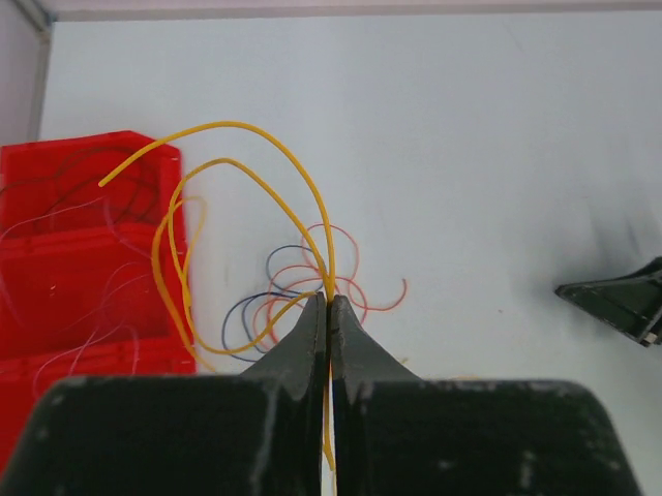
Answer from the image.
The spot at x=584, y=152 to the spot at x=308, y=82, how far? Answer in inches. Approximately 15.8 in.
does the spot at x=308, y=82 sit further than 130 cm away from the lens No
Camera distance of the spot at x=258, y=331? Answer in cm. It's roughly 47.3 cm from the lens.
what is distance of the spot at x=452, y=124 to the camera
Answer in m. Close to 0.563 m.
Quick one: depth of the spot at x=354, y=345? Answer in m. The camera is 0.092 m from the spot at x=354, y=345.
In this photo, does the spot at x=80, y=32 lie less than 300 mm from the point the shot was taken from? No
